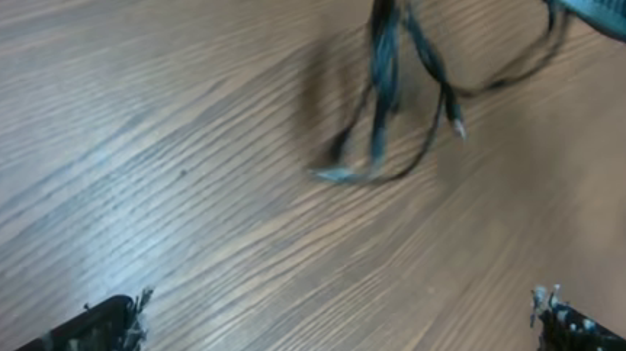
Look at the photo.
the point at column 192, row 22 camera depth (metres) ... 0.400
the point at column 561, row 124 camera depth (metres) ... 0.588
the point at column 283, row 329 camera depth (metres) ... 0.378
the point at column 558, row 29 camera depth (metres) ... 0.632
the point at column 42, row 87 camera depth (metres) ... 0.341
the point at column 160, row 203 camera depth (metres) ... 0.358
